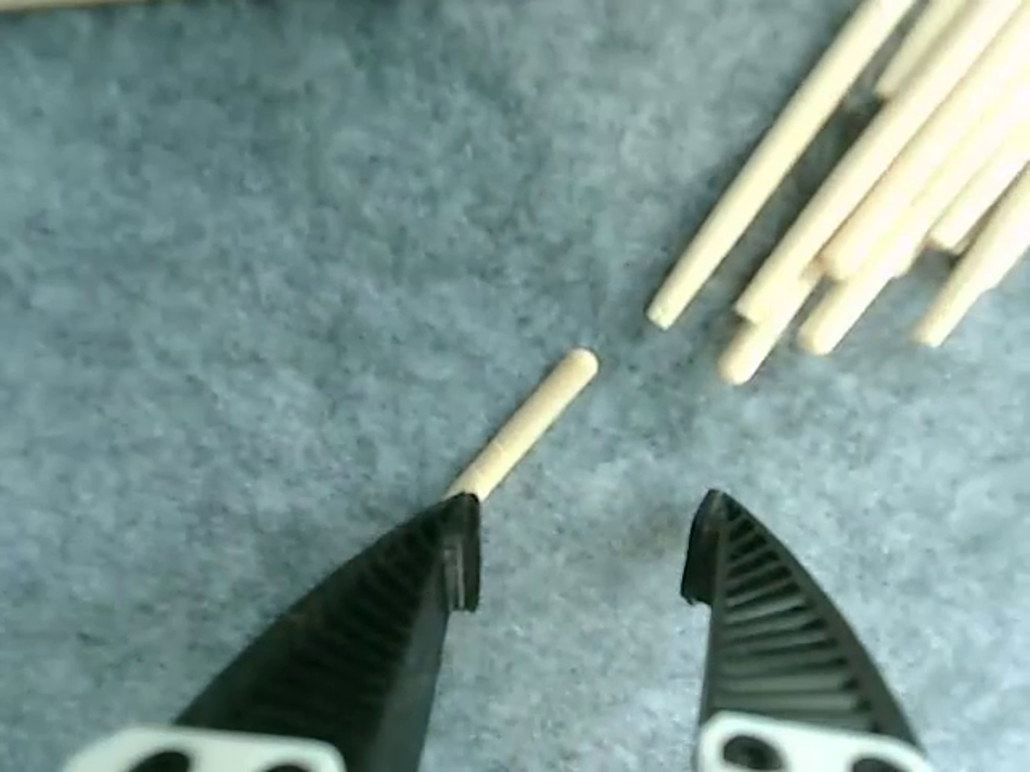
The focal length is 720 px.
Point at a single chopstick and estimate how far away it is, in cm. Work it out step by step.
Location: (533, 422)
Opposite edges: (467, 492), (591, 352)
Size in the image = √((591 − 467)² + (492 − 352)²) = 187 px
Real size ≈ 3.3 cm
Depth = focal length × real size / size in the image = 720 × 3.3 / 187 = 12.7 cm
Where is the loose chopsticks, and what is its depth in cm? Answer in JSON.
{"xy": [853, 225], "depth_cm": 11.3}
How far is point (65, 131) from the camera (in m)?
0.110
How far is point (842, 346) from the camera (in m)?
0.125
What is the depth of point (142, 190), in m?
0.113
